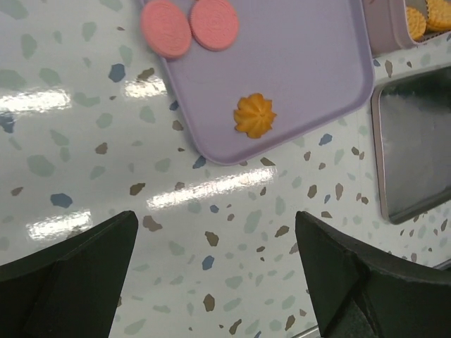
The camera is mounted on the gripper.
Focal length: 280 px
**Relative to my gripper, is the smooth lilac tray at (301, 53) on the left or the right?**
Right.

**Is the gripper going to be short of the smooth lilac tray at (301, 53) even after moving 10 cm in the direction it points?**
Yes.

